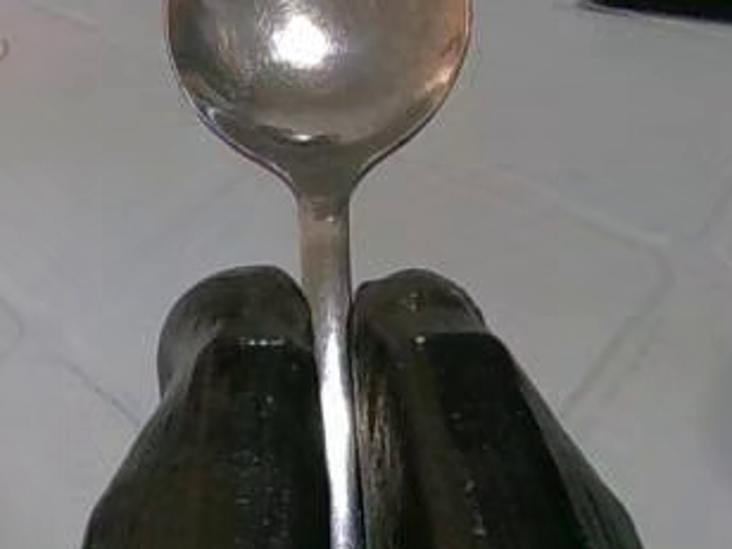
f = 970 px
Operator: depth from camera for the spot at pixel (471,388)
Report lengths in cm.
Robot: The depth is 7.4cm.
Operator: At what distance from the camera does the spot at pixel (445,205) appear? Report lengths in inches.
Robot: 9.3in.
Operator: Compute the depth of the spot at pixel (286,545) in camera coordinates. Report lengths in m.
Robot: Roughly 0.061m from the viewpoint.
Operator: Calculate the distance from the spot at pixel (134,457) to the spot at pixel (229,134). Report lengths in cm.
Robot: Close to 5.7cm.
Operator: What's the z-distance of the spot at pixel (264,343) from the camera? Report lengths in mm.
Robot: About 81mm from the camera.
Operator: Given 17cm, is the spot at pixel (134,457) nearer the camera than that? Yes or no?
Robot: yes
